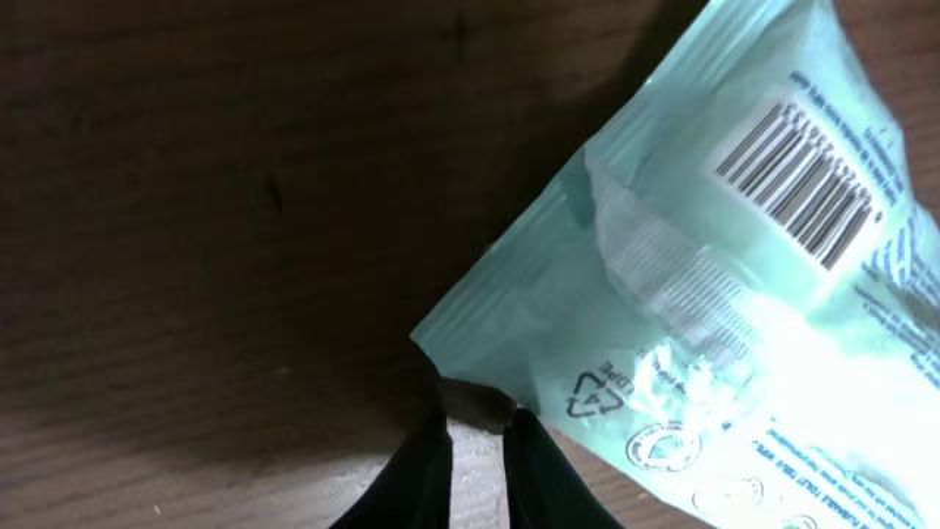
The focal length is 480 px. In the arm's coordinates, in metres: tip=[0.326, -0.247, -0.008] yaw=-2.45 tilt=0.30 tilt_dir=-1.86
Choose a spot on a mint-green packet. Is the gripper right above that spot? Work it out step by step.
Mint-green packet: at (696, 303)
Going straight down, the gripper lands at: (466, 429)
Offset right in the image ~ 0.026 m
Offset up in the image ~ 0.036 m
Image right, in the arm's axes = (cos(yaw), sin(yaw)) = (cos(-2.45), sin(-2.45)) = (-0.770, -0.638)
Image up, in the arm's axes = (-sin(yaw), cos(yaw)) = (0.638, -0.770)
Move = offset right * image right + offset up * image up = 0.026 * (-0.770, -0.638) + 0.036 * (0.638, -0.770) = (0.003, -0.044) m
Target = tip + move = (0.326, -0.247) + (0.003, -0.044) = (0.329, -0.291) m
Distance to move = sqrt(0.003**2 + (-0.044)**2) = 0.044 m
Lined up (within 0.02 m)? 0.044 >= 0.02, so no
